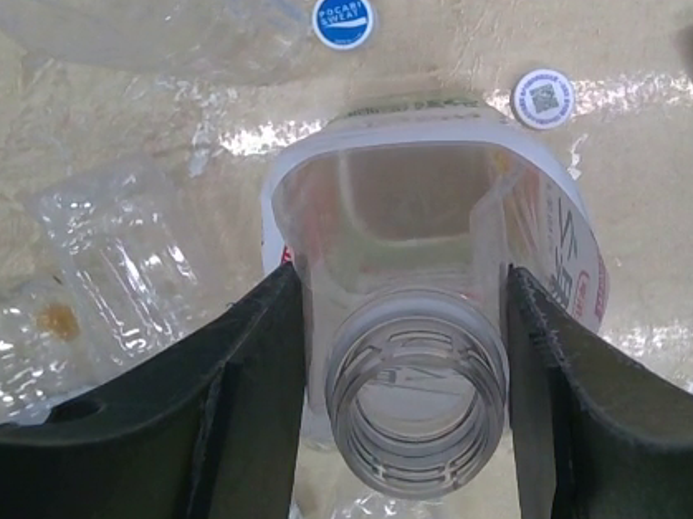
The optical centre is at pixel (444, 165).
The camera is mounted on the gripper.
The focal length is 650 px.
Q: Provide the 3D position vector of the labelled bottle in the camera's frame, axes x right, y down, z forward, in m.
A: (-0.011, 0.009, 0.161)
